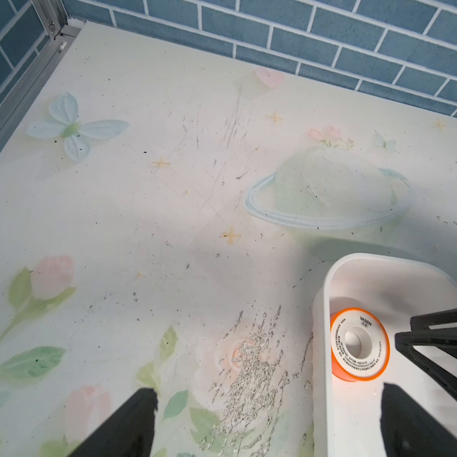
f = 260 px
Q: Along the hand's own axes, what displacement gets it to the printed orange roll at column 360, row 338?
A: right 10.1 cm, down 12.4 cm, forward 14.2 cm
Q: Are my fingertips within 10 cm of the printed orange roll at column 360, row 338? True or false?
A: false
